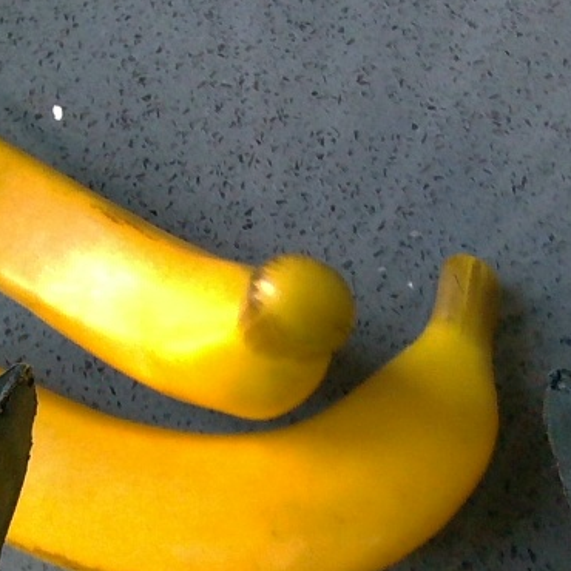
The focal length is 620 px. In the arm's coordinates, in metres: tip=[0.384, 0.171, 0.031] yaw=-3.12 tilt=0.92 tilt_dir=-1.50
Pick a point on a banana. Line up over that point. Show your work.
Banana: at (289, 511)
Where the gripper would land: (284, 411)
Error right in the picture: about 0.001 m
Error up in the picture: about -0.020 m
Picture right, in the arm's axes = (cos(yaw), sin(yaw)) = (cos(-3.12), sin(-3.12)) = (-1.000, -0.022)
Picture up, in the arm's axes = (-sin(yaw), cos(yaw)) = (0.022, -1.000)
Move = error right * picture right + error up * picture up = 0.001 * (-1.000, -0.022) + (-0.020) * (0.022, -1.000) = (-0.001, 0.020) m
Goal = tip + move = (0.384, 0.171) + (-0.001, 0.020) = (0.383, 0.191) m
Length of the move = sqrt((-0.001)^2 + 0.020^2) = 0.02002 m
Lined up before moving (within 0.02 m)? 0.02002 >= 0.02, so no
